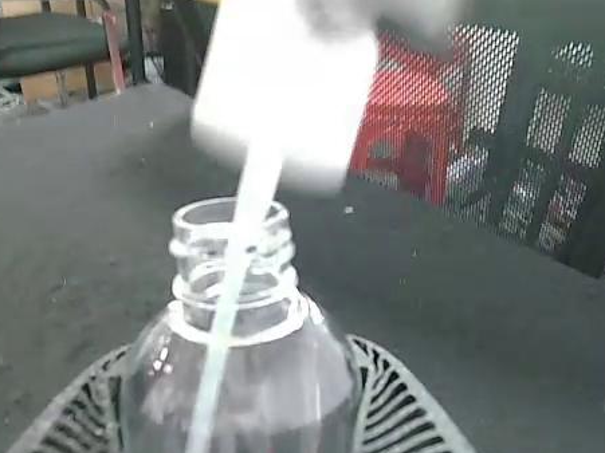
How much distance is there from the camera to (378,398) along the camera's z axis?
4.15 inches

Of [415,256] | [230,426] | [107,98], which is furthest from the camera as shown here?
[107,98]

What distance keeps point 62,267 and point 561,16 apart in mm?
366

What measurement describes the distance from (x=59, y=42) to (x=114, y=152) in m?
1.336

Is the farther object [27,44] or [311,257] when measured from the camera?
[27,44]

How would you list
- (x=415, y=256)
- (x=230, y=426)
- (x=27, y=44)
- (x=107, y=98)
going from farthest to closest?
(x=27, y=44)
(x=107, y=98)
(x=415, y=256)
(x=230, y=426)

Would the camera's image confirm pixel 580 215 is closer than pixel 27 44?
Yes

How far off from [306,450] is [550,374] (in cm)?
27.4

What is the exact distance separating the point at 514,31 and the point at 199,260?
40.6cm

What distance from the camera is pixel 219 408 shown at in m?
0.098

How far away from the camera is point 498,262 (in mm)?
411

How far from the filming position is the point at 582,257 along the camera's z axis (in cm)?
45.8

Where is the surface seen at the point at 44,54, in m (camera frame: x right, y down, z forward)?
(-0.699, -0.467, 1.647)

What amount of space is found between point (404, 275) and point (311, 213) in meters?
0.089

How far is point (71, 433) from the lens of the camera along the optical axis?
9.4 cm

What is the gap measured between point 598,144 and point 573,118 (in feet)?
0.081

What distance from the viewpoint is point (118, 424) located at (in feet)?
0.333

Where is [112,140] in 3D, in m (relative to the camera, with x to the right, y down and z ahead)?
(-0.166, -0.075, 0.527)

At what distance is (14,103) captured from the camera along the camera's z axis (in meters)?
2.157

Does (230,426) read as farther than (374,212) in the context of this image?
No

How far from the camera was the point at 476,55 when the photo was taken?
467 millimetres

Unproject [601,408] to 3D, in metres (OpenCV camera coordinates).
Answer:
(0.153, 0.093, 0.318)

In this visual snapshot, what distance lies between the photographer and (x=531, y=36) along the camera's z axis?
0.435 m
